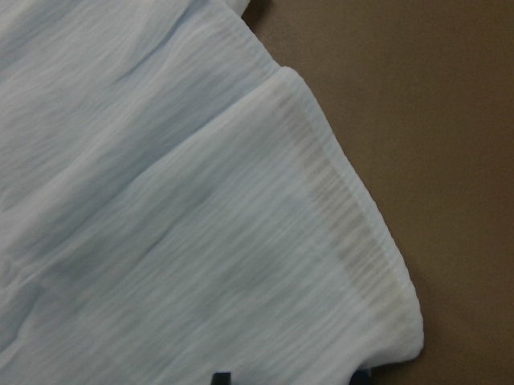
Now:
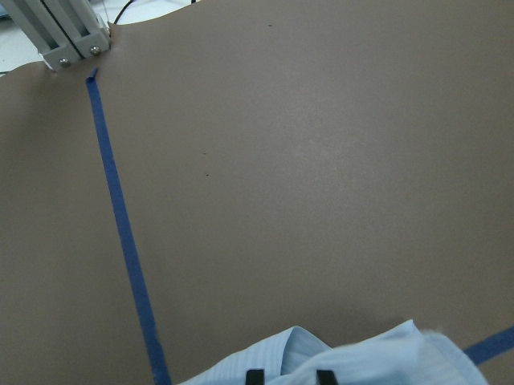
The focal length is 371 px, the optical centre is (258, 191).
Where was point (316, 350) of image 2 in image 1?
out of view
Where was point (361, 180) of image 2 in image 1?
out of view
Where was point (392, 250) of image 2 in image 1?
out of view
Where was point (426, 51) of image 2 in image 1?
out of view
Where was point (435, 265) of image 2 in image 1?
out of view
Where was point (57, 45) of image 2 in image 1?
out of view
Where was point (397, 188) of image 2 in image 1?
out of view
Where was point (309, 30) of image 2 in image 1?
out of view
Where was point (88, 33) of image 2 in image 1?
out of view
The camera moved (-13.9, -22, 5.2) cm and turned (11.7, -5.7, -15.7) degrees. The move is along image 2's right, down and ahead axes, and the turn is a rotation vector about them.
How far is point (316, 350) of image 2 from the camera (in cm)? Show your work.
Match in image 1: out of view, so can't triangulate
Estimated depth ≈ 22.2 cm
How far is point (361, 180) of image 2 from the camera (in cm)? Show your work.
Match in image 1: out of view, so can't triangulate
Estimated depth ≈ 27.5 cm
